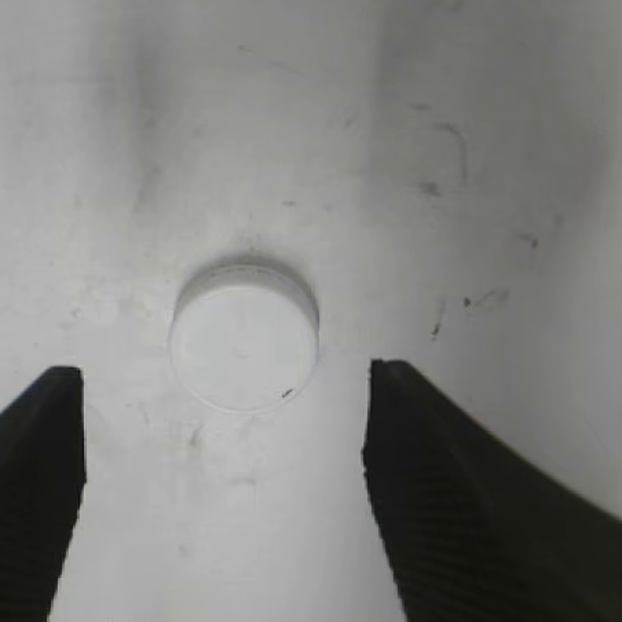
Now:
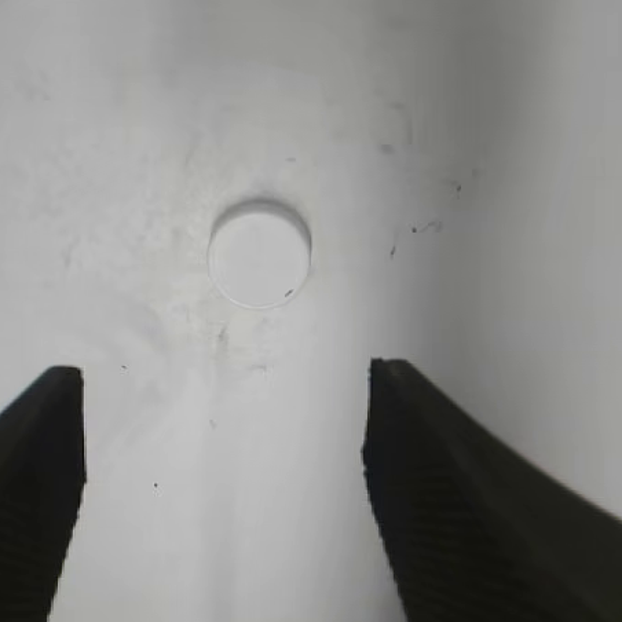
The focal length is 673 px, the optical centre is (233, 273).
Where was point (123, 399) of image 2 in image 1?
hidden
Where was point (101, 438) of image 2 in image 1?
hidden
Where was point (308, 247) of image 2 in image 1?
[315, 325]
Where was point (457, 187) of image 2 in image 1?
[532, 243]
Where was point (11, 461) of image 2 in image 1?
on the gripper
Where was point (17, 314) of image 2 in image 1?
out of view
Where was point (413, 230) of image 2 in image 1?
[466, 302]
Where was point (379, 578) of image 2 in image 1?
out of view
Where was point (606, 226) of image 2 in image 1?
out of view
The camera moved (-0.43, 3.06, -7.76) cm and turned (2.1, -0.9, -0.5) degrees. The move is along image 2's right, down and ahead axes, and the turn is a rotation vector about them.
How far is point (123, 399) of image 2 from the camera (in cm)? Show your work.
Match in image 1: hidden, so can't triangulate
Depth ≈ 28.7 cm
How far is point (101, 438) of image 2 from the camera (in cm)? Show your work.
Match in image 1: hidden, so can't triangulate
Depth ≈ 29.4 cm
